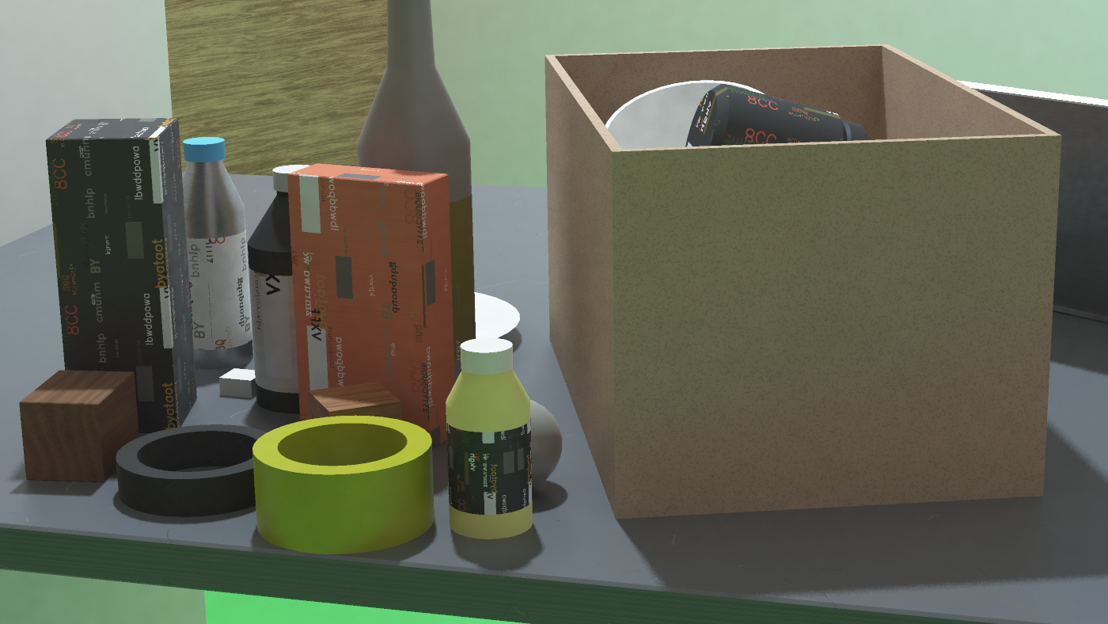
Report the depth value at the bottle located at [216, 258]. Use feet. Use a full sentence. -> From the lens, the bottle located at [216, 258] is about 4.9 ft away.
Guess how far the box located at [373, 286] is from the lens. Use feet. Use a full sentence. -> In camera coordinates, the box located at [373, 286] has a depth of 4.3 ft.
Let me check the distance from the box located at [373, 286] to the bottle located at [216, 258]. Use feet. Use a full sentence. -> Measured in 3D, the distance from the box located at [373, 286] to the bottle located at [216, 258] is 0.7 ft.
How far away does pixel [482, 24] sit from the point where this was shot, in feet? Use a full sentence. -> Along the camera's viewing axis, pixel [482, 24] is 17.8 ft out.
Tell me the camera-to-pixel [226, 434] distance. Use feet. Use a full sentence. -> Pixel [226, 434] appears at a camera distance of 4.2 ft.
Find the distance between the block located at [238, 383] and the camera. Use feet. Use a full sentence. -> Seen from the camera, the block located at [238, 383] lies at a depth of 4.7 ft.
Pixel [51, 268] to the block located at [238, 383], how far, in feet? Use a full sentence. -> The actual distance between pixel [51, 268] and the block located at [238, 383] is close to 1.5 ft.
